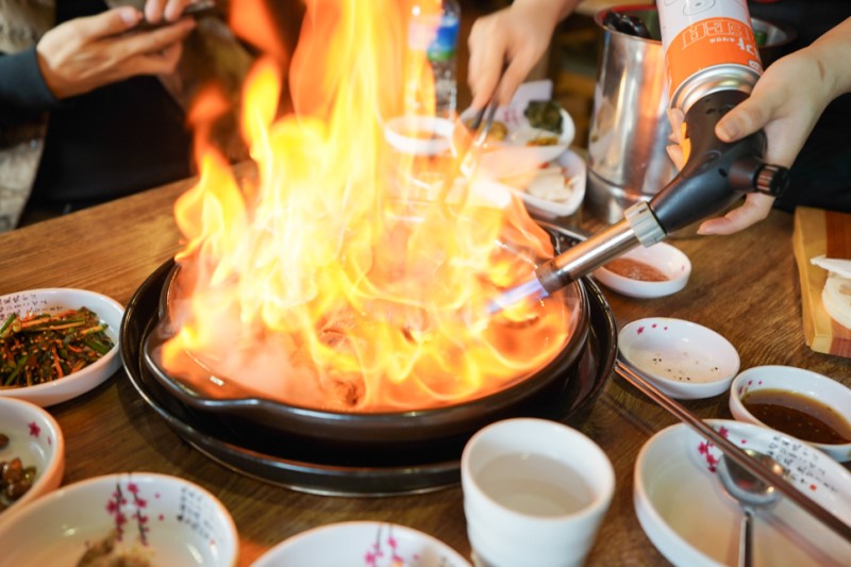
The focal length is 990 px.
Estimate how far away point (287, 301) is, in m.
0.68
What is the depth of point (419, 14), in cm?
127.6
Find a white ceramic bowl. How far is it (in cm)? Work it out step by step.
Position in the image: (680, 356)
Edges: (618, 335), (734, 376)
Size in the image = √((734 - 618)² + (376 - 335)²) = 123 px
Physical size ≈ 8.9 cm
Distance from the camera = focal length · physical size / size in the image = 990 · 8.9 / 123 = 71.6 cm
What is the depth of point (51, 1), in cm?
101.0
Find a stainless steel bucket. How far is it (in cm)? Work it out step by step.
Position in the image: (629, 119)
Edges: (618, 219), (637, 9)
Size in the image = √((637 - 618)² + (219 - 9)²) = 211 px
Physical size ≈ 18.5 cm
Distance from the camera = focal length · physical size / size in the image = 990 · 18.5 / 211 = 86.8 cm
